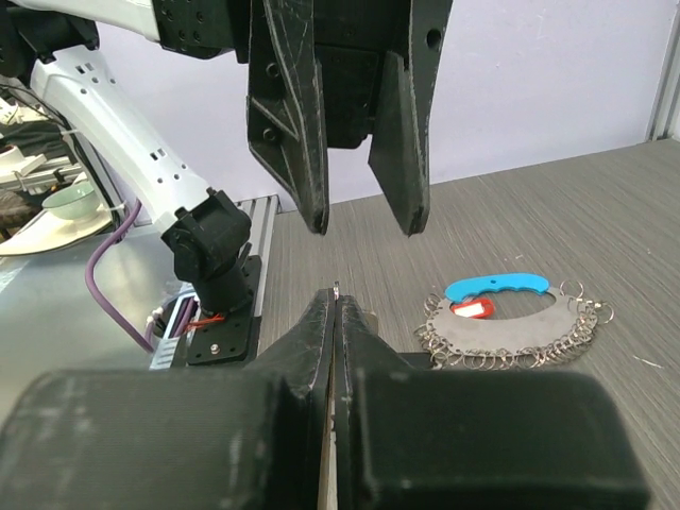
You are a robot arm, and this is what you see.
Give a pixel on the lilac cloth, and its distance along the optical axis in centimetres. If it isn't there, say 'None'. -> None
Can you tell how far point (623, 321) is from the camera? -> 41.3 cm
